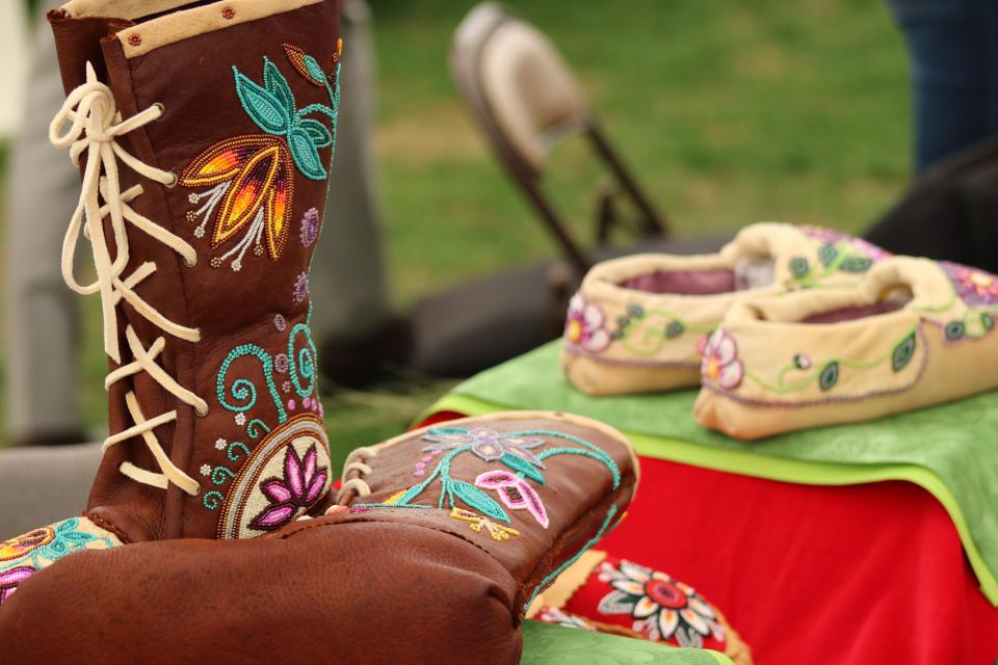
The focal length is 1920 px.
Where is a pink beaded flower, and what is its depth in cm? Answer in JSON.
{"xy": [291, 489], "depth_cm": 94.9}
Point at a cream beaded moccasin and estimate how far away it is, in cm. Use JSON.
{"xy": [689, 303], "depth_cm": 130.9}
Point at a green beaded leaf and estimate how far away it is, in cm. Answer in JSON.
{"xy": [262, 106], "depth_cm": 90.7}
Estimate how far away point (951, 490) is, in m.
1.162
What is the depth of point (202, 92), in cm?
88.8
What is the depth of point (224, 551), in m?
0.874
